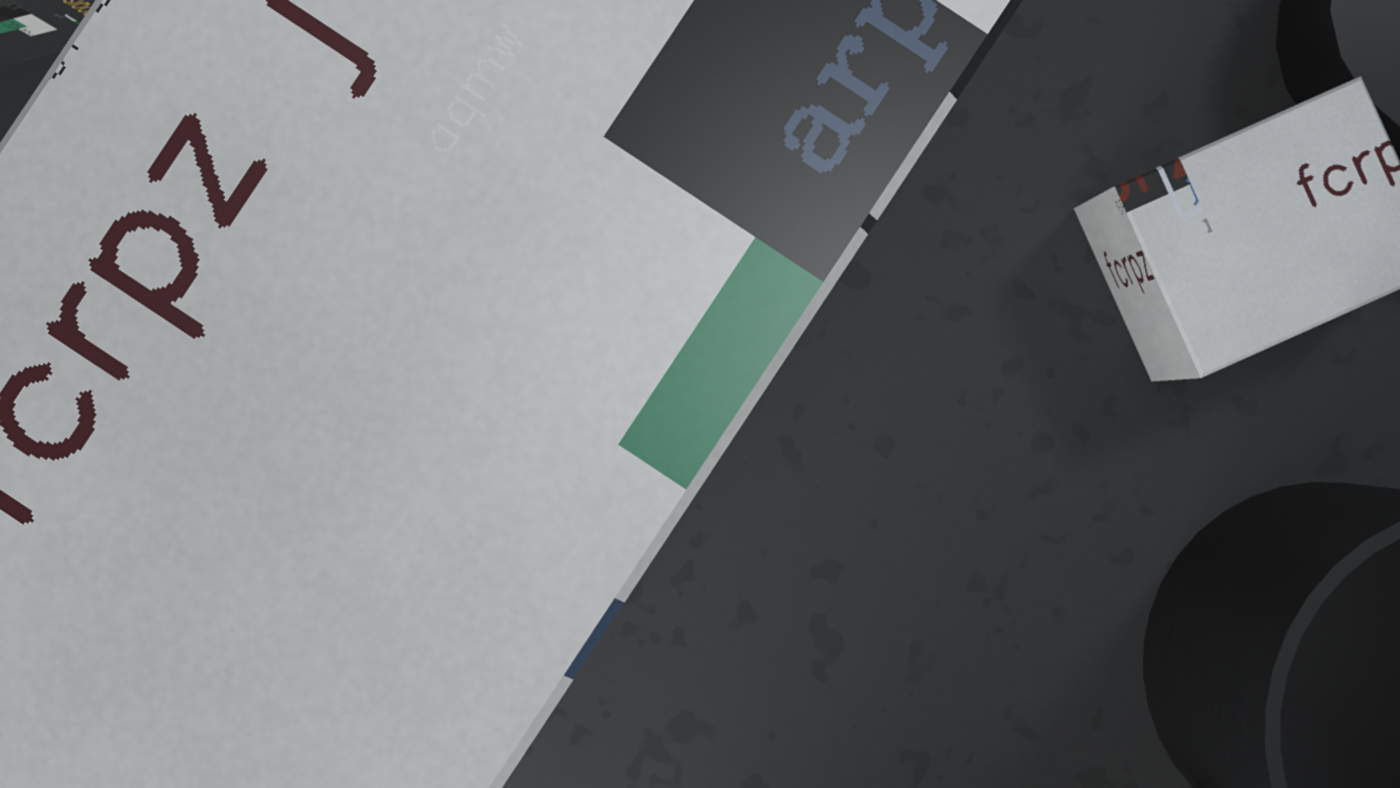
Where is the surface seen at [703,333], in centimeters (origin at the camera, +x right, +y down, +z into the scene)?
(0.0, -0.4, 11.7)

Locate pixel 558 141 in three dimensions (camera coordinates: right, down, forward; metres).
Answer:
(-0.010, -0.018, 0.117)

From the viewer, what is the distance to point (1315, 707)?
0.401 metres

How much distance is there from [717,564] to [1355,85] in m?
0.188

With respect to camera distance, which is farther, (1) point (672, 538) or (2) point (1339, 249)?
(1) point (672, 538)

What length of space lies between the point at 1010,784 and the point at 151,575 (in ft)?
1.057

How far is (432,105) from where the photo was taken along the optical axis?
0.385ft

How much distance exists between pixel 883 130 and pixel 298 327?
0.148ft

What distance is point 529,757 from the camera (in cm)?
40.5

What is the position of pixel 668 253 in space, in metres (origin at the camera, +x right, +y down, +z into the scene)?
(-0.002, -0.010, 0.117)

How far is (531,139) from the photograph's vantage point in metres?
0.117

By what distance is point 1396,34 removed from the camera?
0.403 metres

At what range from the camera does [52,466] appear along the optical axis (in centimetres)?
11.7

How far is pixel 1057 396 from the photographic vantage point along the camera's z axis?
0.406m

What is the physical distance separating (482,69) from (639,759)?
1.016 ft

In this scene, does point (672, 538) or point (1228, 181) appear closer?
point (1228, 181)

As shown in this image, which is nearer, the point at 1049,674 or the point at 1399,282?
the point at 1399,282

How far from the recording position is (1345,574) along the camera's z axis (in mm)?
317

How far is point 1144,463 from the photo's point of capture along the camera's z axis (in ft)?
1.330

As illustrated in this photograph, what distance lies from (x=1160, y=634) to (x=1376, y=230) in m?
0.108
